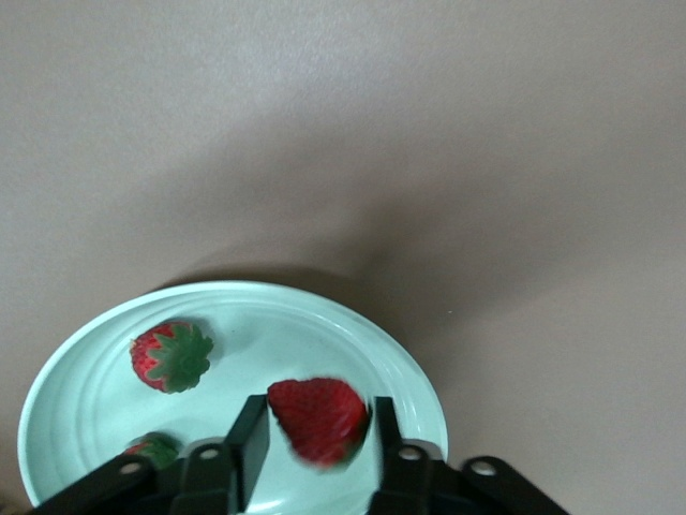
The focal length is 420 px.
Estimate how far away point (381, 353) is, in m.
0.188
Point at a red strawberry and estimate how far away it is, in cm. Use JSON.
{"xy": [316, 420], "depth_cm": 13.8}
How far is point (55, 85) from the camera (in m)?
0.158
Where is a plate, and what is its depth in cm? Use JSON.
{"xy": [87, 408], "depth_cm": 19.8}
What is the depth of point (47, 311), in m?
0.190
